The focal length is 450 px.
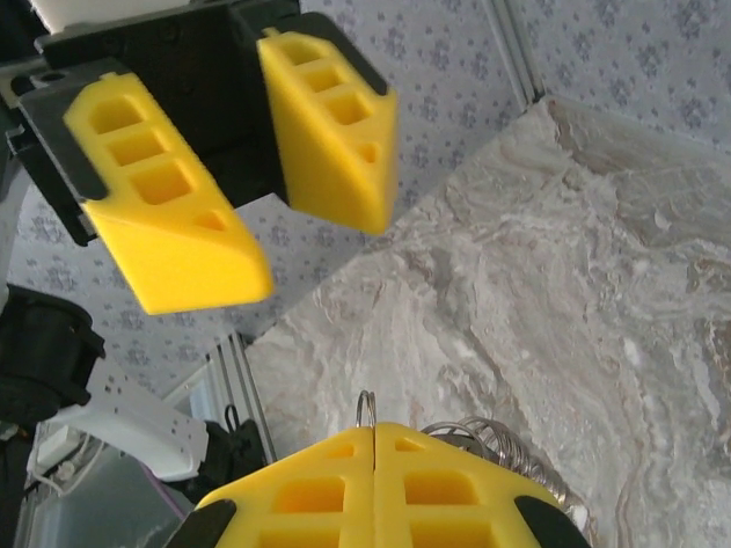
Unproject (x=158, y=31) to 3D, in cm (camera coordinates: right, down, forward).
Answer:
(-5.9, -6.9, 12.8)

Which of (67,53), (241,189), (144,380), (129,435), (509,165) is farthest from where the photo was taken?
(144,380)

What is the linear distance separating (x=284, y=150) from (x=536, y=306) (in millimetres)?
504

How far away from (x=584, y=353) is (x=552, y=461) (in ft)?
0.415

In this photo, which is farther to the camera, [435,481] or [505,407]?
[505,407]

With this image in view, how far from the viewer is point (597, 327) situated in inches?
20.52

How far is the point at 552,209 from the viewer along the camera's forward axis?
0.654 meters

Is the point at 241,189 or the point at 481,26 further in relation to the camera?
the point at 481,26

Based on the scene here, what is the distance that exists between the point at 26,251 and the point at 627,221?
840 mm

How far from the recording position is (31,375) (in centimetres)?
34.4

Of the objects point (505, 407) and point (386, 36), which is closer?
point (505, 407)

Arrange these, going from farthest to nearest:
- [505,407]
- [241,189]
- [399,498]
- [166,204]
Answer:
[505,407]
[241,189]
[166,204]
[399,498]

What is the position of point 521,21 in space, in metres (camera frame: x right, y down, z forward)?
(0.259, -0.418, 0.744)

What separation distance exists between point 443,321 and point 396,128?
0.541 m

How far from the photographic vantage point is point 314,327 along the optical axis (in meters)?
0.777

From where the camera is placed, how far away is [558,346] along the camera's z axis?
20.97 inches

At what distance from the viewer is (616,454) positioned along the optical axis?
44.0 centimetres

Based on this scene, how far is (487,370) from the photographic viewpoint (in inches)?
22.18

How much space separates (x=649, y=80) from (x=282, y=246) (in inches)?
24.32

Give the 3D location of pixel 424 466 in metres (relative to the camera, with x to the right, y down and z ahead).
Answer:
(0.009, 0.031, 0.072)

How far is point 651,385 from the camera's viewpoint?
0.459 meters

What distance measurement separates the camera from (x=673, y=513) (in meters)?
0.393

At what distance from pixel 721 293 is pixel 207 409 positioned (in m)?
0.765
